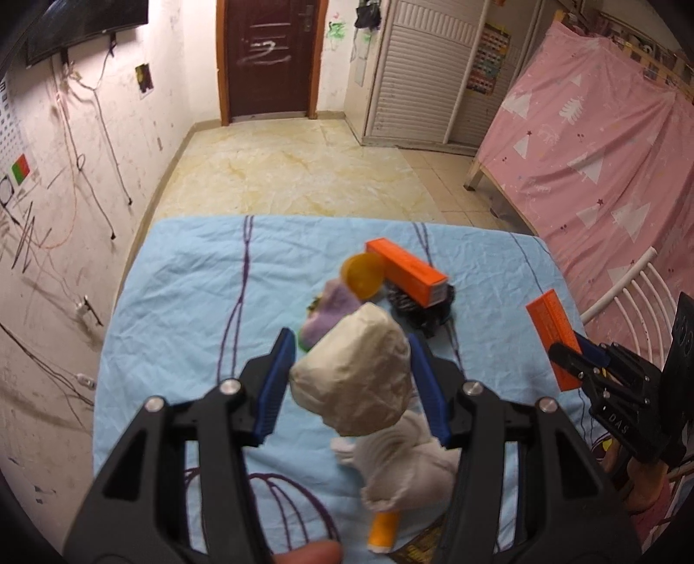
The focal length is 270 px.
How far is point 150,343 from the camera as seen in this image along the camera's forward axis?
19.2 cm

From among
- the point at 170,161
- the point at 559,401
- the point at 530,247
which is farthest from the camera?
the point at 170,161

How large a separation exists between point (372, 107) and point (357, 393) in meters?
2.077

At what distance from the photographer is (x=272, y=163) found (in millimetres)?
1689

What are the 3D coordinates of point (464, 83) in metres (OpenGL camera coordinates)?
(0.909, 1.530, -1.599)

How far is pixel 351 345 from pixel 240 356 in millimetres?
151

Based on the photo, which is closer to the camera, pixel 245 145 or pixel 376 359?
pixel 376 359

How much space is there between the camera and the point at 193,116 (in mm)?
1852

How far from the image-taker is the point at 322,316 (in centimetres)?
20.3

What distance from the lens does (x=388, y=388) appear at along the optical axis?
0.097 m

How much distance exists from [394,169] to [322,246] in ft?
5.706

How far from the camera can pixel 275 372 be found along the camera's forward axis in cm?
8.5

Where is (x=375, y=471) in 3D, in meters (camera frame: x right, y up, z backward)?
(0.014, -0.110, -0.118)

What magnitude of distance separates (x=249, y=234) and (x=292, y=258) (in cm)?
6.3

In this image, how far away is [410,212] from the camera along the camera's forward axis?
5.095 feet

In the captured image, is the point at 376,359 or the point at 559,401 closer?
the point at 376,359

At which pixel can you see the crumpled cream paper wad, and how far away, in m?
(354, 375), 0.090 m

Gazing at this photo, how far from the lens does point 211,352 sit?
0.201 meters
